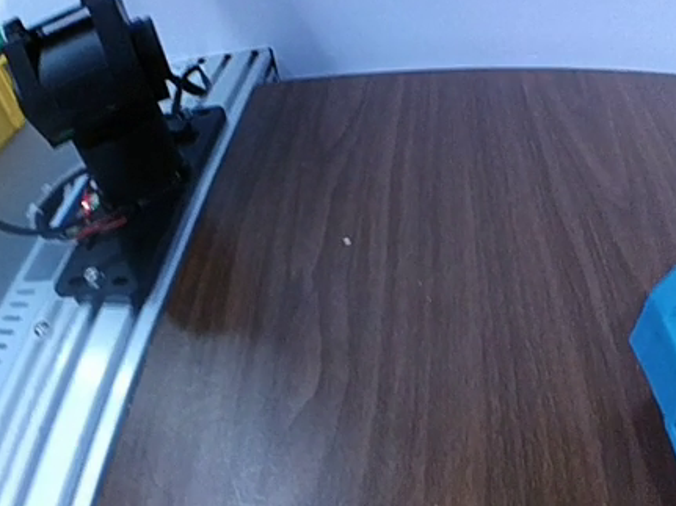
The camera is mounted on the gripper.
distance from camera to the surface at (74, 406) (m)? about 0.250 metres
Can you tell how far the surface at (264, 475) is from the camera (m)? about 0.214 metres
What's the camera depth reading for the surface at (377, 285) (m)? about 0.279 metres
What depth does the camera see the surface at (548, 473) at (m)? about 0.196 metres
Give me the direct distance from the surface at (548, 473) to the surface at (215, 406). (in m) about 0.154 metres
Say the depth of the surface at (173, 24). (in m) about 0.497 metres
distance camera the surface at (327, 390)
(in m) about 0.240 metres
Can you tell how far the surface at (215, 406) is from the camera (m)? about 0.242 metres
